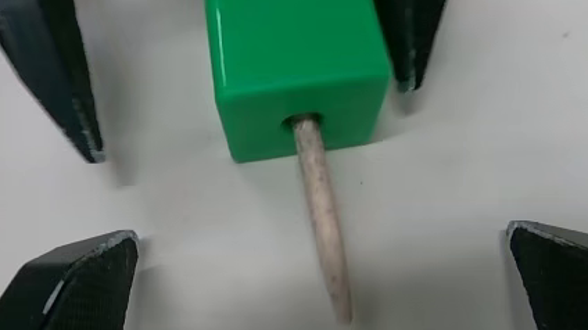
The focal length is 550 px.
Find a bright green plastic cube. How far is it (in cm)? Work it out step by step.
Location: (297, 47)
Edge pixels: (211, 60), (382, 34)
Size in the image = √((382 − 211)² + (60 − 34)²) = 173 px
Actual size ≈ 2.9 cm
Distance from the camera = focal length × actual size / size in the image = 550 × 2.9 / 173 = 9.2 cm
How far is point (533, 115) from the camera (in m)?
0.11
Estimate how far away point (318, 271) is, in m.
0.10
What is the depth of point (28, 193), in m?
0.11
